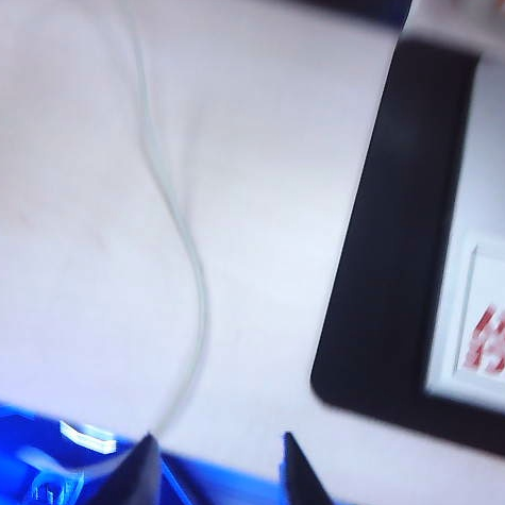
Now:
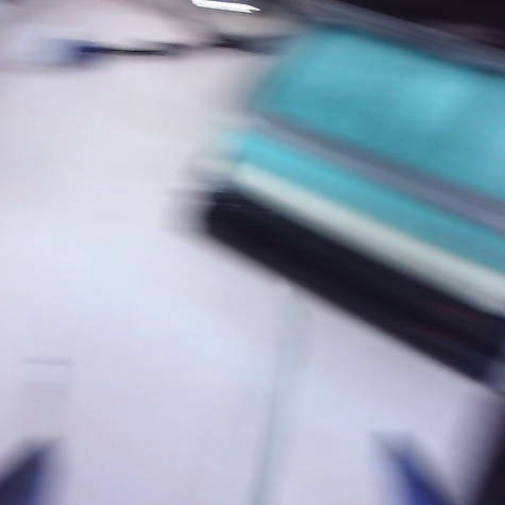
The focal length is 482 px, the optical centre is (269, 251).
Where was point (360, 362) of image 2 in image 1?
[281, 22]
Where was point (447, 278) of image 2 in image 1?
out of view
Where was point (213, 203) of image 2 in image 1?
out of view
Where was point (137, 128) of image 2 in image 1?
out of view
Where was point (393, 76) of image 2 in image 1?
out of view
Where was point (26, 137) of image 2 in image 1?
out of view
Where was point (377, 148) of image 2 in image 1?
out of view
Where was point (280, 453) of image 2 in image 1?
[209, 114]
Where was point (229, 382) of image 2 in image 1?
[142, 58]
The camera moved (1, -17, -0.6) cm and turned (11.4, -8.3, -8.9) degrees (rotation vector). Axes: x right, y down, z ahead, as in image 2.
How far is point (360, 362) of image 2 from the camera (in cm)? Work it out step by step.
In image 1: (281, 22)
Lens distortion: small
With the camera's turn undone = (281, 22) rotated by (-11.4, 8.3, 8.9) degrees = (375, 137)
Parallax in y = 137 − 362 = -225 px
Pixels from centre = 137 − 251 = -114 px
Depth = (focal length × move down − pixels from centre × move ahead) ÷ parallax = (482 × (-17) − (-114) × (-0.6)) ÷ (-225) = (-8194 − 68.4) ÷ (-225) = -8262.4 ÷ (-225) = 36.7 cm
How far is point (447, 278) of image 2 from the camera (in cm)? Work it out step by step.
In image 1: out of view, so can't triangulate
Depth ≈ 33.3 cm
